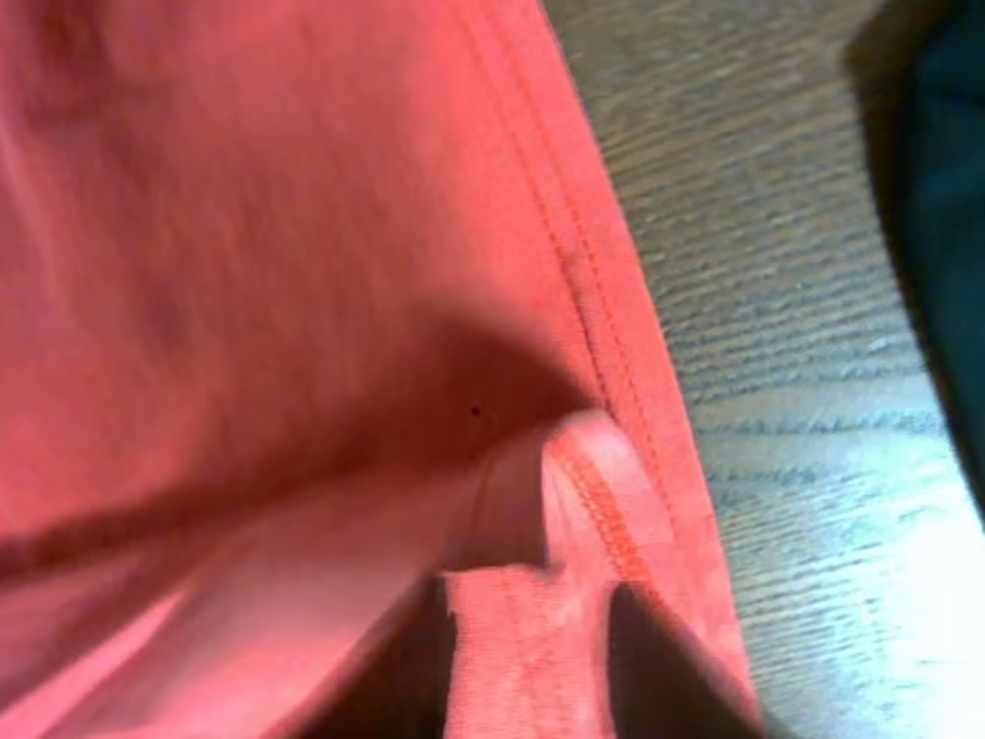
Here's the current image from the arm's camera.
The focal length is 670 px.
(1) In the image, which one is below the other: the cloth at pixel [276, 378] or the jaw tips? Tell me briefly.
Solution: In the image, the jaw tips are below the cloth at pixel [276, 378].
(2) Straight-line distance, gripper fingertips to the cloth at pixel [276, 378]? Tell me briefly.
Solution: Distance is 7.7 centimetres.
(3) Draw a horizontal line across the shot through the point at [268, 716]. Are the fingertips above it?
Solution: Yes.
